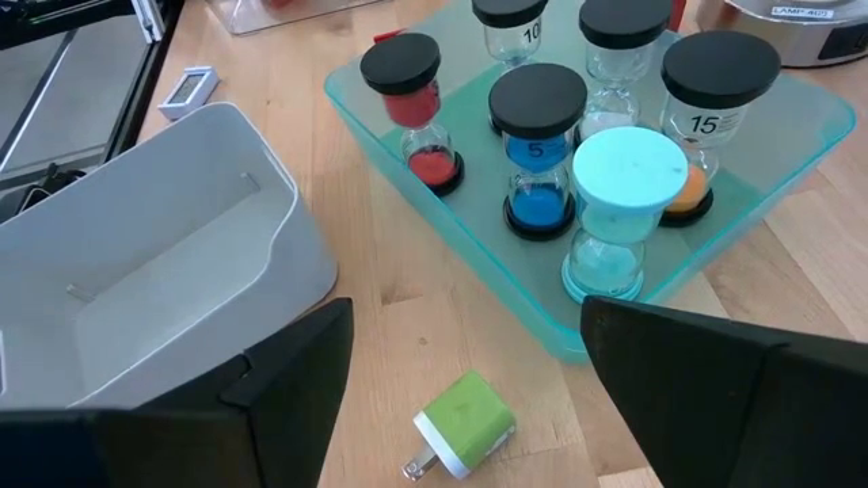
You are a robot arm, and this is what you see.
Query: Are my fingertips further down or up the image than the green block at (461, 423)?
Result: Up.
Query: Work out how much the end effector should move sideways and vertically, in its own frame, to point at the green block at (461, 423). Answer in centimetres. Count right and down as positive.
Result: (0.3, 9.3)
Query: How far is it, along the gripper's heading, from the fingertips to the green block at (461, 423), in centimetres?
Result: 6.4
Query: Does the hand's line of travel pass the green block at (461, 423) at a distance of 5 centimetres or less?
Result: No.
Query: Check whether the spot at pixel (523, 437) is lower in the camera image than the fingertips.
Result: Yes.
